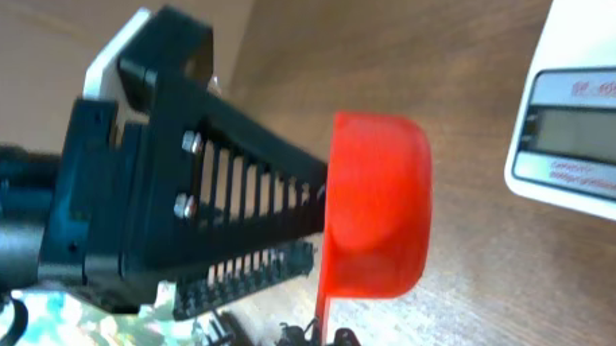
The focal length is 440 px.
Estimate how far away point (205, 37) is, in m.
0.201
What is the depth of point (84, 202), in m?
0.130
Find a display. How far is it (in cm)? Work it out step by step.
Pixel: (601, 135)
Opposite edges: (590, 158), (595, 112)
Span in pixels = sqrt((595 - 590)^2 + (158 - 112)^2) = 46 px
Actual span: about 2.0 cm
Depth = focal length * actual span / span in pixels = 440 * 2.0 / 46 = 19.1 cm
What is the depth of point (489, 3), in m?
0.294
